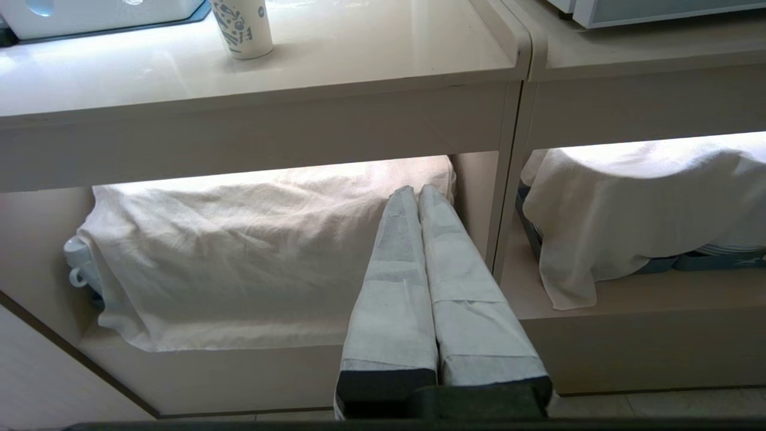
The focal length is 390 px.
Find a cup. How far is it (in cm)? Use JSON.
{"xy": [246, 38], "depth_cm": 45.8}
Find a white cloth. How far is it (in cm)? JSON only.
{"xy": [230, 253], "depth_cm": 73.7}
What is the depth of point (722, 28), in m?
0.422
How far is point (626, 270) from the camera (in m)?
0.755
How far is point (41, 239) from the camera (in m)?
0.712
